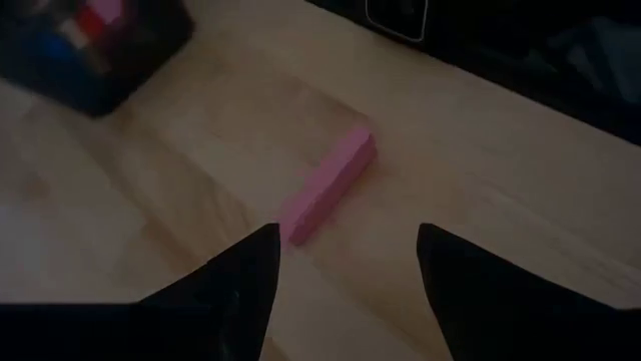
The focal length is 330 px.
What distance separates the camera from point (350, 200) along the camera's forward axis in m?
0.19

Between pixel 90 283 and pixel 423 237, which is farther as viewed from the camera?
pixel 90 283

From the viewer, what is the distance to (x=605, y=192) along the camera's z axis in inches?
6.28

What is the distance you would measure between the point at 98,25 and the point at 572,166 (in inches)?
12.69

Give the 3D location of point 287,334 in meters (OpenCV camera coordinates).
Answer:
(-0.019, 0.083, 0.177)

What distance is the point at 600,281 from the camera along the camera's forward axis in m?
0.15

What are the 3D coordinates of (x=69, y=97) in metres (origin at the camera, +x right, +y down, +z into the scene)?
(-0.200, -0.068, 0.254)

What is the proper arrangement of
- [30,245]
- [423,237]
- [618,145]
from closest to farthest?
[423,237] → [618,145] → [30,245]

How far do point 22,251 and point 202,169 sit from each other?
0.16 m

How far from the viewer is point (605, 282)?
0.486ft

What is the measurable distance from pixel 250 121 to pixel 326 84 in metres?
0.06

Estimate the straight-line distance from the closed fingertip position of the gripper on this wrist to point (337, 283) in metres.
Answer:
0.08

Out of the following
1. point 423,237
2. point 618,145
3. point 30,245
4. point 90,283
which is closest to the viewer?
point 423,237

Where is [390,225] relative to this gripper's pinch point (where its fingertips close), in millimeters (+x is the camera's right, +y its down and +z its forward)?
(28, 4, 72)

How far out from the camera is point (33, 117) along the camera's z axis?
0.29 meters

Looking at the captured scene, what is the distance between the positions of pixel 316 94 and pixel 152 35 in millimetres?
149

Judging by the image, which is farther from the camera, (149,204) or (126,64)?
(126,64)

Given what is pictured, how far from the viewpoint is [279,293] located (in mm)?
185

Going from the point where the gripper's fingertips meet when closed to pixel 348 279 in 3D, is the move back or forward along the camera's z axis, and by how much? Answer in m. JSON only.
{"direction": "forward", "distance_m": 0.069}

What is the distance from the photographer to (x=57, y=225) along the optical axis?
246 millimetres

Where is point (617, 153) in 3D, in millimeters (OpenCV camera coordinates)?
(150, -15, 164)

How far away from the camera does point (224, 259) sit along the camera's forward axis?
7.8 centimetres

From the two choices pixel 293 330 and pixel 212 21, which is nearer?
pixel 293 330

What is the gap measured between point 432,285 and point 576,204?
0.12 meters

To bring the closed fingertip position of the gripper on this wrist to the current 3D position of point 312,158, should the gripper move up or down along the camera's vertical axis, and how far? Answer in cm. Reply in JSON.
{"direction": "up", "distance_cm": 3.5}

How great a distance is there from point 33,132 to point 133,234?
16.2 cm

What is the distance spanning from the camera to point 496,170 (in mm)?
176
